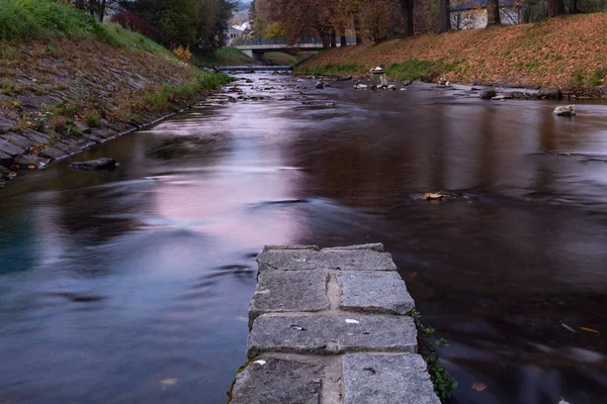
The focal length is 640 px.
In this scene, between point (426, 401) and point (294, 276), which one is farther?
point (294, 276)

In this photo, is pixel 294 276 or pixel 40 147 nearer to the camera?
pixel 294 276

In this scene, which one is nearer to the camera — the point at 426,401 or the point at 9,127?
the point at 426,401

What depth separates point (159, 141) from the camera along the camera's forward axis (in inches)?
525

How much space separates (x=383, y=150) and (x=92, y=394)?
9197 millimetres

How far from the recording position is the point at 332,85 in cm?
3734

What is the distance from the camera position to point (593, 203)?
23.5ft

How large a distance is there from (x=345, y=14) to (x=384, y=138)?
4148 centimetres

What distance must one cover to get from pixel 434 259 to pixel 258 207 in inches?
108

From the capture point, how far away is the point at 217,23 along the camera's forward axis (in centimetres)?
7312

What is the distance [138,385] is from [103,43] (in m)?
21.9

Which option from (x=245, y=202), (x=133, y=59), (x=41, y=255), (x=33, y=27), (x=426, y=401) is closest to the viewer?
(x=426, y=401)

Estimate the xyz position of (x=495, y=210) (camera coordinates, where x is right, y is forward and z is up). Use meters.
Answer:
(2.11, 6.99, -0.09)

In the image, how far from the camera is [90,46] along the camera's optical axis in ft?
68.6

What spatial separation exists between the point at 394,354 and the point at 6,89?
36.5ft

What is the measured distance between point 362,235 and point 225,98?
2095cm

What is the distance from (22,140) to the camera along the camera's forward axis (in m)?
10.3

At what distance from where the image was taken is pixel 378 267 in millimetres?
4352

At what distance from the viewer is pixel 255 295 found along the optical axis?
152 inches

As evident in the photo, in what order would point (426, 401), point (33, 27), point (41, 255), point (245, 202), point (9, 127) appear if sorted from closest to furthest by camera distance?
1. point (426, 401)
2. point (41, 255)
3. point (245, 202)
4. point (9, 127)
5. point (33, 27)

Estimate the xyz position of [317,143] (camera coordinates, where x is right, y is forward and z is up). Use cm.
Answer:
(28, 1312, 120)

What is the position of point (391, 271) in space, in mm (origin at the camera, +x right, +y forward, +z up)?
(588, 4277, -466)

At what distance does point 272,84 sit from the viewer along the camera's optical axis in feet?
130
